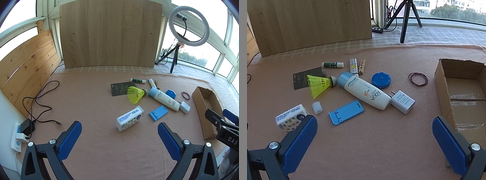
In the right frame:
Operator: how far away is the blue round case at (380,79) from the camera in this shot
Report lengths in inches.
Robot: 14.0 inches.
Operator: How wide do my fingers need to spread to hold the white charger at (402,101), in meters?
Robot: 0.051 meters.
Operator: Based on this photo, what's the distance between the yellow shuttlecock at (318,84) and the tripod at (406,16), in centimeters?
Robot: 38.2 centimeters.
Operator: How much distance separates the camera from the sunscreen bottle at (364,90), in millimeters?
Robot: 318 millimeters.
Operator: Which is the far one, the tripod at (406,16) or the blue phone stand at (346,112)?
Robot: The tripod.
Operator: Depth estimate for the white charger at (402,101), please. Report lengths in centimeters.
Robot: 29.5 centimeters.
